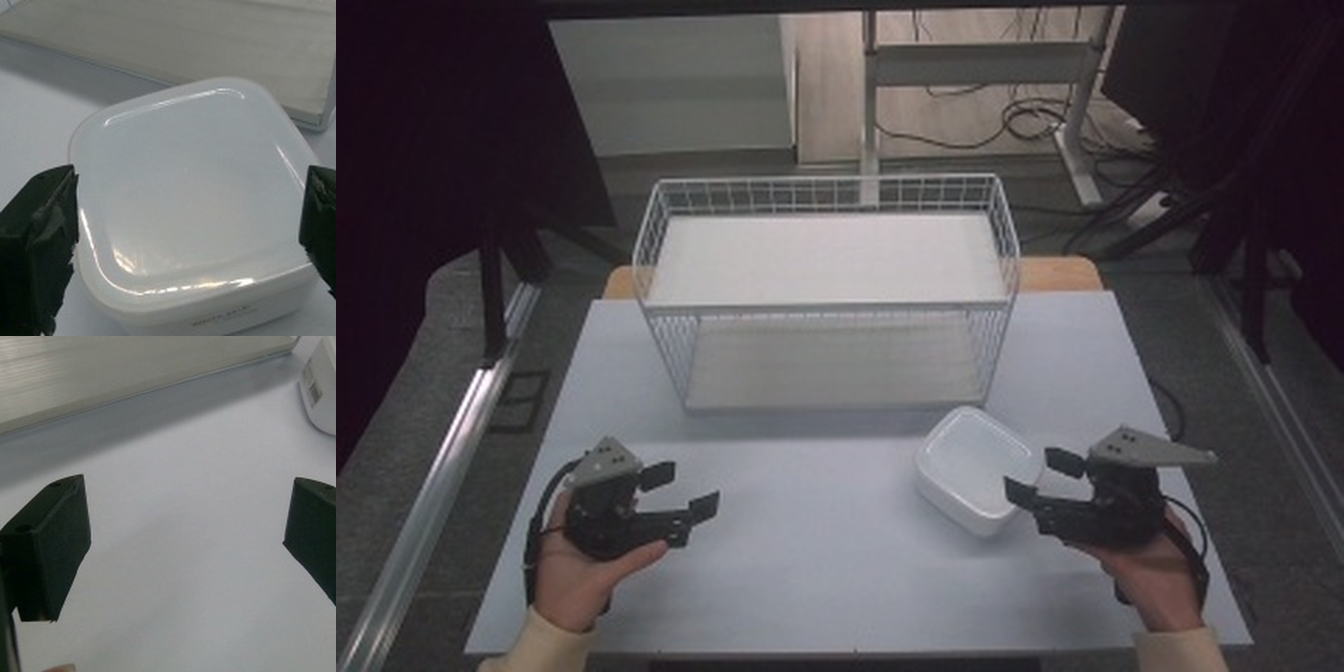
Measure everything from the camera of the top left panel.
distance camera to the container at pixel 190,196	0.17 m
distance camera to point 154,195	0.17 m
distance camera to point 246,314	0.17 m
distance camera to point 154,285	0.14 m
distance camera to point 159,70	0.32 m
distance camera to point 246,161	0.17 m
depth of point 5,128	0.32 m
